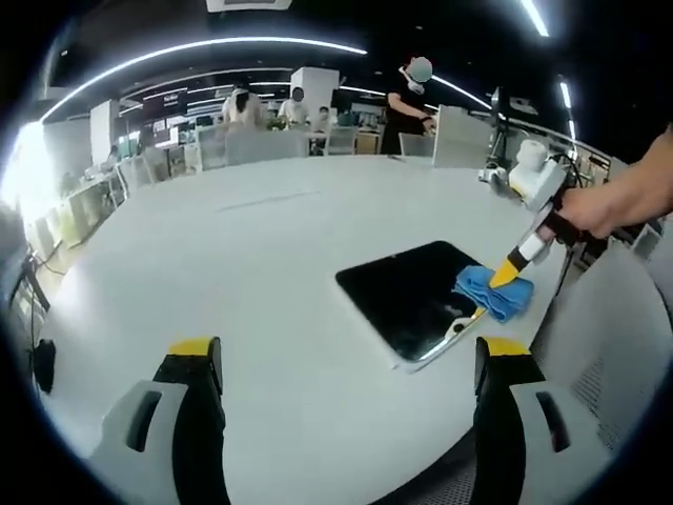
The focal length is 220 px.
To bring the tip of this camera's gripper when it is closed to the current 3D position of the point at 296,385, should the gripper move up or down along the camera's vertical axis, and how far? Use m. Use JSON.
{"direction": "down", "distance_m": 0.075}

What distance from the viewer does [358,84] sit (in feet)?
12.212

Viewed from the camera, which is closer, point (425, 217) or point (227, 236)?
point (227, 236)

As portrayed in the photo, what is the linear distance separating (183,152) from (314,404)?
10.608 ft

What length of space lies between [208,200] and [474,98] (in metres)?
5.294

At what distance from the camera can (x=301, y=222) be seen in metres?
0.486

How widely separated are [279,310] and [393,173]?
2.813ft

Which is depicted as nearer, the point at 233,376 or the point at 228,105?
the point at 233,376

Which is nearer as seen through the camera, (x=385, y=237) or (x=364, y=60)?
(x=385, y=237)

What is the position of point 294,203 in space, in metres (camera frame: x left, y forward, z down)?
(0.140, 0.594, -0.129)

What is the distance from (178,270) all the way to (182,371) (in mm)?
338

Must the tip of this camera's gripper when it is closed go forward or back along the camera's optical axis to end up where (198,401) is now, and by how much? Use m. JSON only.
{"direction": "back", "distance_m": 0.072}

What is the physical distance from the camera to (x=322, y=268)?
338mm

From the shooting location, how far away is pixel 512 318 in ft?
0.787

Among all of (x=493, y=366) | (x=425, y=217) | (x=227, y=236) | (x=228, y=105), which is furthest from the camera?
(x=228, y=105)

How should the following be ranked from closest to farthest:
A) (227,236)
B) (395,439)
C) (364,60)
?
1. (395,439)
2. (227,236)
3. (364,60)

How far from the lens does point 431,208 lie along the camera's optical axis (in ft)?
1.982

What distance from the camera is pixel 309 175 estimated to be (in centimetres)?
84.2

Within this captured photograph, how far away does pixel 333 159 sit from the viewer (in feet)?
3.754

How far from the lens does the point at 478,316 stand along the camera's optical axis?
24.6 centimetres

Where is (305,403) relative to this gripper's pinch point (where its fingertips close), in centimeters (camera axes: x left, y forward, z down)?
(3.3, 3.6, 8.4)

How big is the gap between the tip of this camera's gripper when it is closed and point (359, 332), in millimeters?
119

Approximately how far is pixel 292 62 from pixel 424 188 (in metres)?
4.335

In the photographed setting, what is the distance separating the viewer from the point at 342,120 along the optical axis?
122.26 inches

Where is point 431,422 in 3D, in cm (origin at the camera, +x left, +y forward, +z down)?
(-7.5, 14.1, 15.0)

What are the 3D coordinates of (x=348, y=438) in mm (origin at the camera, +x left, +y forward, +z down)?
(-2, 133, 153)

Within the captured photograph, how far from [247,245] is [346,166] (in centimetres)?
74.0
